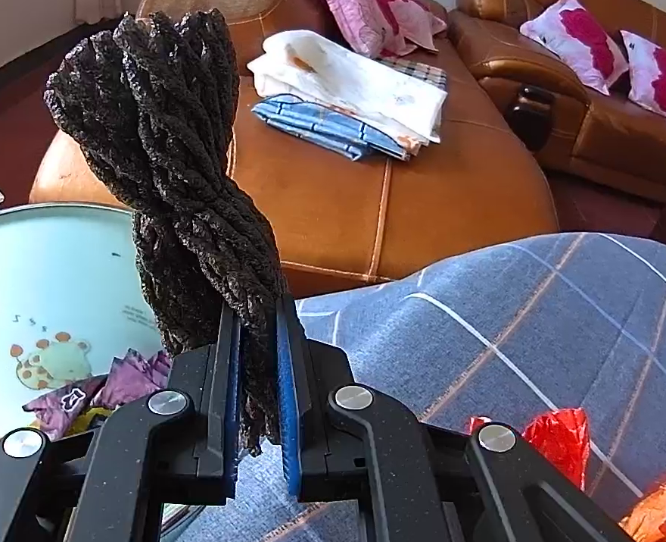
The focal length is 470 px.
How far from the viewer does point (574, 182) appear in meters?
1.812

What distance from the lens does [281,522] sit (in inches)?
5.73

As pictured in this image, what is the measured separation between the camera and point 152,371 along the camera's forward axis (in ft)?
1.009

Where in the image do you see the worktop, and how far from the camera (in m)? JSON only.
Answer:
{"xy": [522, 327], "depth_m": 0.243}

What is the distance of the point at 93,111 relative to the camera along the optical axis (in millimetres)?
95

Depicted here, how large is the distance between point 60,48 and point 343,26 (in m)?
1.647

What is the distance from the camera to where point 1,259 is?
0.810 feet

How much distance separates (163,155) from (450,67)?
1595mm

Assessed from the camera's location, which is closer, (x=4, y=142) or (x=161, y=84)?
(x=161, y=84)

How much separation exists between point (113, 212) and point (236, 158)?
1.734 ft

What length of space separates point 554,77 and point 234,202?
178.3cm

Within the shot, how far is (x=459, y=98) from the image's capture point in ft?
3.835

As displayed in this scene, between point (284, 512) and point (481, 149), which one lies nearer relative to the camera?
point (284, 512)

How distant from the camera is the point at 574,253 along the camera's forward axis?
303mm

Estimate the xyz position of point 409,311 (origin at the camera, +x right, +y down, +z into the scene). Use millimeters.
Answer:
(40, 21, 240)

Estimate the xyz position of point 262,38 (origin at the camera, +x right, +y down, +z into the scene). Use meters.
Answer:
(-0.151, -0.535, 0.979)

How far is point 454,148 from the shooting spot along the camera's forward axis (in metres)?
0.893

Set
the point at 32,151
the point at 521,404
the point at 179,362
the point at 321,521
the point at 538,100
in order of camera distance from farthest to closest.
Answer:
the point at 538,100
the point at 32,151
the point at 521,404
the point at 321,521
the point at 179,362
